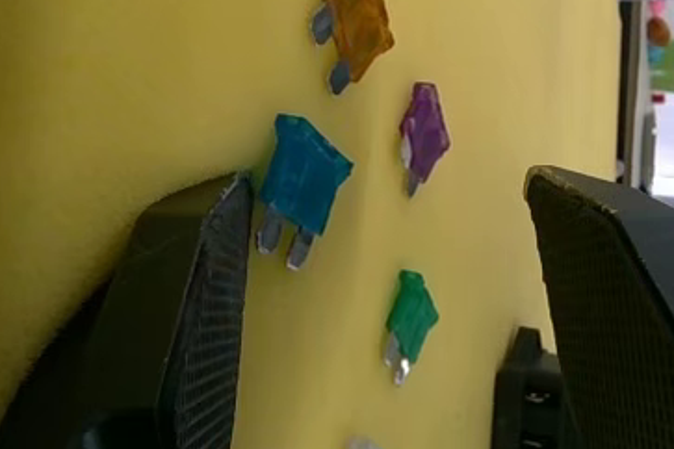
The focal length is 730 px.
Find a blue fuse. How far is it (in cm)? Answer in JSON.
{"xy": [305, 177], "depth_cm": 10.4}
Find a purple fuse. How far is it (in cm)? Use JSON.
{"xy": [424, 130], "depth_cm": 15.2}
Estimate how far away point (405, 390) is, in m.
0.156
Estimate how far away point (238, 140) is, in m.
0.094
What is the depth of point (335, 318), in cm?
12.1
